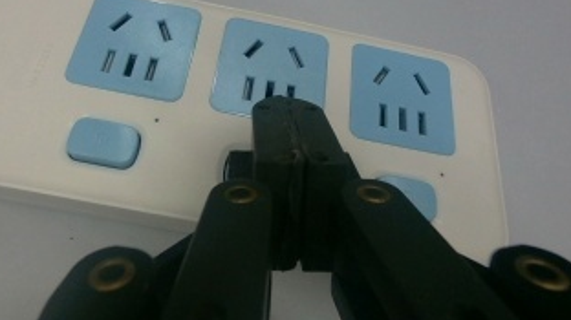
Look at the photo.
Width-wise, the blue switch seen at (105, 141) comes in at 1.1 cm.
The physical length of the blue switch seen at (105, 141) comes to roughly 1.8 cm.
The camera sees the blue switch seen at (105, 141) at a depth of 10.5 cm.
